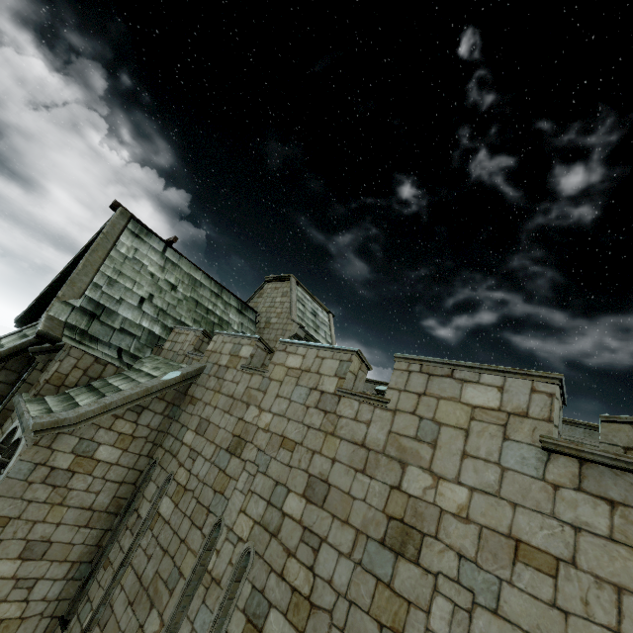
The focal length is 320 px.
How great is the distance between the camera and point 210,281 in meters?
16.9

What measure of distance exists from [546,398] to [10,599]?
10.8 m

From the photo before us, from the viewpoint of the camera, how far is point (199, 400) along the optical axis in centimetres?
856

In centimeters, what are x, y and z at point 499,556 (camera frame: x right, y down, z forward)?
(203, 265, 349)

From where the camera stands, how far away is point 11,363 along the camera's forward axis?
9.40 meters

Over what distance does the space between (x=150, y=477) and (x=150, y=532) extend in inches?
53.2

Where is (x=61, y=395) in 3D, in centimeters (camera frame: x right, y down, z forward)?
(-727, 224, 903)

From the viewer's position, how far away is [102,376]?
9977mm

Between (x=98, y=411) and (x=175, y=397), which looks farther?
(x=175, y=397)

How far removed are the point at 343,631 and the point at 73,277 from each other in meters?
12.3

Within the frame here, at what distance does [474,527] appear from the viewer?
375cm

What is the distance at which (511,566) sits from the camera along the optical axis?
3.41 m

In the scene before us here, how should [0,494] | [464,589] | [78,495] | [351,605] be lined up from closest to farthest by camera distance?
[464,589] < [351,605] < [0,494] < [78,495]

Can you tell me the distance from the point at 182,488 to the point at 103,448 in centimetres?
232

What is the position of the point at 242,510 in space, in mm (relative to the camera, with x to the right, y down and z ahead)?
(-1356, 3576, 5824)

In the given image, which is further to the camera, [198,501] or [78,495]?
[78,495]

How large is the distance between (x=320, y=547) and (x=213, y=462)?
129 inches

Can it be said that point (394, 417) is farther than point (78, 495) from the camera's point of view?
No

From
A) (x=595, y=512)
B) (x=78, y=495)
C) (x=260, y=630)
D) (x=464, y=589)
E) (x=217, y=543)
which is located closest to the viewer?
(x=595, y=512)

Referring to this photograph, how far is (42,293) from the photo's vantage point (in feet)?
46.4

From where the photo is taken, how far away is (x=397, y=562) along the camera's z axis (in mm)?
4023

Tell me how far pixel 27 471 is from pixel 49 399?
2.60 metres

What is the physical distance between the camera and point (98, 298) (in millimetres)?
11297
